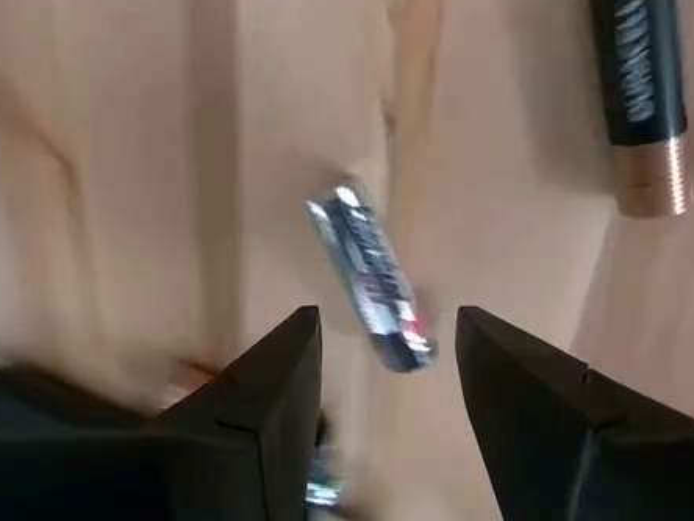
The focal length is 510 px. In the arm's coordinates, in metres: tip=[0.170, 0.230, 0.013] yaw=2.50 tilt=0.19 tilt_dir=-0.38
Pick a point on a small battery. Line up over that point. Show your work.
Small battery: at (371, 280)
Spot straight below the gripper: (405, 286)
Error right in the image ≈ -0.009 m
Error up in the image ≈ 0.002 m
Image right, in the arm's axes = (cos(yaw), sin(yaw)) = (cos(2.50), sin(2.50)) = (-0.801, 0.598)
Image up, in the arm's axes = (-sin(yaw), cos(yaw)) = (-0.598, -0.801)
Move = error right × image right + error up × image up = -0.009 × (-0.801, 0.598) + 0.002 × (-0.598, -0.801) = (0.006, -0.007) m
Target = tip + move = (0.170, 0.230) + (0.006, -0.007) = (0.176, 0.223) m
Distance to move = √(0.006² + (-0.007)²) = 0.009 m
Lined up to begin with (within 0.02 m)? 0.009 < 0.02, so yes
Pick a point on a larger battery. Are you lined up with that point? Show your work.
Larger battery: at (640, 86)
Spot straight below the gripper: (405, 286)
Error right in the image ≈ 0.043 m
Error up in the image ≈ 0.050 m
Image right, in the arm's axes = (cos(yaw), sin(yaw)) = (cos(2.50), sin(2.50)) = (-0.801, 0.598)
Image up, in the arm's axes = (-sin(yaw), cos(yaw)) = (-0.598, -0.801)
Move = error right × image right + error up × image up = 0.043 × (-0.801, 0.598) + 0.050 × (-0.598, -0.801) = (-0.064, -0.014) m
Target = tip + move = (0.170, 0.230) + (-0.064, -0.014) = (0.106, 0.216) m
Distance to move = √((-0.064)² + (-0.014)²) = 0.066 m
Lined up (within 0.02 m)? 0.066 ≥ 0.02, so no
